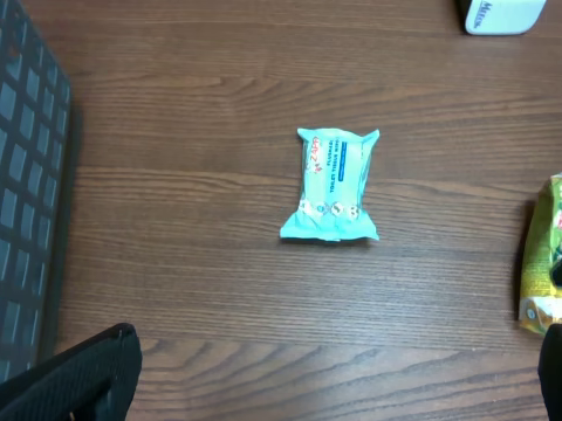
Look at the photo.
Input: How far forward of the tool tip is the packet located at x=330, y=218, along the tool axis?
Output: Approx. 232 millimetres.
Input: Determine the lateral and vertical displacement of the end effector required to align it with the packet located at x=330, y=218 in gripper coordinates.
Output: Left: 3 millimetres, then down: 83 millimetres.
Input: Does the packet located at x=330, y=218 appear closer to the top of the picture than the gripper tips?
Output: Yes.
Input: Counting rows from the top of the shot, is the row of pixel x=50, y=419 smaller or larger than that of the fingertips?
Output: Larger.
